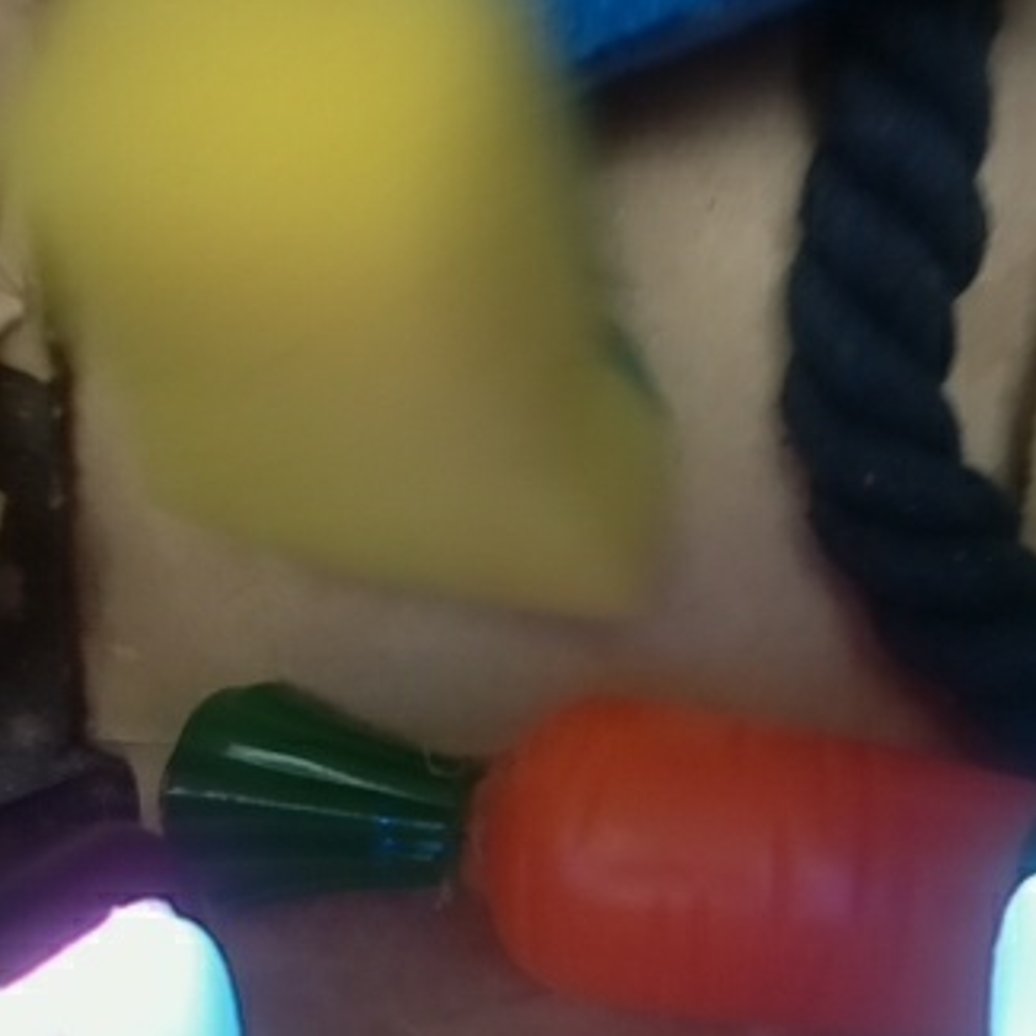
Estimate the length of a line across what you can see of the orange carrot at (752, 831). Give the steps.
Real span ≈ 2.8 cm
Edge pixels: (726, 1022), (768, 722)
Apparent span = √((768 − 726)² + (1022 − 722)²) = 303 px
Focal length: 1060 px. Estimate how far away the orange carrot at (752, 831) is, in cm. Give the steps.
Distance from the camera = focal length × real span / apparent span = 1060 × 2.8 / 303 = 9.8 cm
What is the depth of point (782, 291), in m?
0.105
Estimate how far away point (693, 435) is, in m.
0.108
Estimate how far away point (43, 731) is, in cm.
11.3
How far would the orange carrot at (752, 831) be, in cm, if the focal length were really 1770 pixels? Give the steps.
Distance from the camera = focal length × real span / apparent span = 1770 × 2.8 / 303 = 16.4 cm
